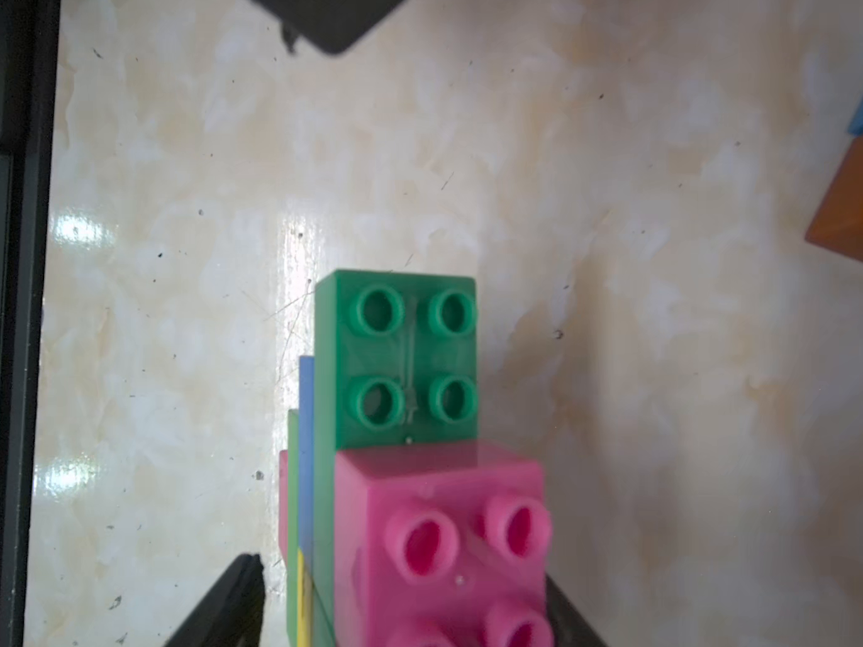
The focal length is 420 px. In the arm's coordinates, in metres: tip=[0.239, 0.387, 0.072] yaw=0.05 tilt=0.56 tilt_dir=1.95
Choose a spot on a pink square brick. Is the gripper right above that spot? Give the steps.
Pink square brick: pixel (440, 513)
Where the gripper would land: (386, 580)
Error right in the image ≈ 0.014 m
Error up in the image ≈ 0.025 m
Image right, in the arm's axes = (cos(yaw), sin(yaw)) = (cos(0.05), sin(0.05)) = (0.999, 0.050)
Image up, in the arm's axes = (-sin(yaw), cos(yaw)) = (-0.050, 0.999)
Move = error right × image right + error up × image up = 0.014 × (0.999, 0.050) + 0.025 × (-0.050, 0.999) = (0.013, 0.026) m
New position = tip + move = (0.239, 0.387) + (0.013, 0.026) = (0.252, 0.413) m
Length of the move = √(0.013² + 0.026²) = 0.029 m
Lined up (within 0.02 m)? 0.029 ≥ 0.02, so no
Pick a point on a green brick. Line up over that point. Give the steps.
Green brick: pixel (394, 322)
Where the gripper would land: (386, 580)
Error right in the image ≈ 0.005 m
Error up in the image ≈ 0.053 m
Image right, in the arm's axes = (cos(yaw), sin(yaw)) = (cos(0.05), sin(0.05)) = (0.999, 0.050)
Image up, in the arm's axes = (-sin(yaw), cos(yaw)) = (-0.050, 0.999)
Move = error right × image right + error up × image up = 0.005 × (0.999, 0.050) + 0.053 × (-0.050, 0.999) = (0.002, 0.053) m
New position = tip + move = (0.239, 0.387) + (0.002, 0.053) = (0.241, 0.440) m
Length of the move = √(0.002² + 0.053²) = 0.053 m
Lined up already (within 0.02 m)? 0.053 ≥ 0.02, so no
